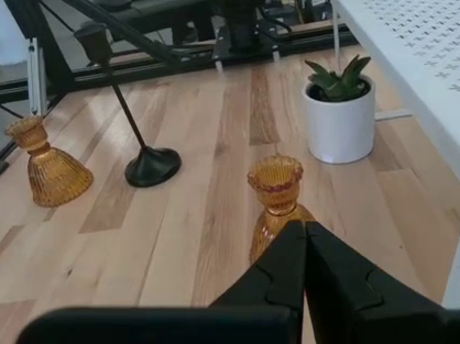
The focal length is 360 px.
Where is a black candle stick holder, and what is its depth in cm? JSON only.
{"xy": [153, 167], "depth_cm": 41.0}
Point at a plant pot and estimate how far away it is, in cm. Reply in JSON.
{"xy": [339, 121], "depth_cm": 35.4}
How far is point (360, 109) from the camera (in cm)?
35.0
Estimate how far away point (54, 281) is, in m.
0.315
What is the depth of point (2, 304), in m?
0.302
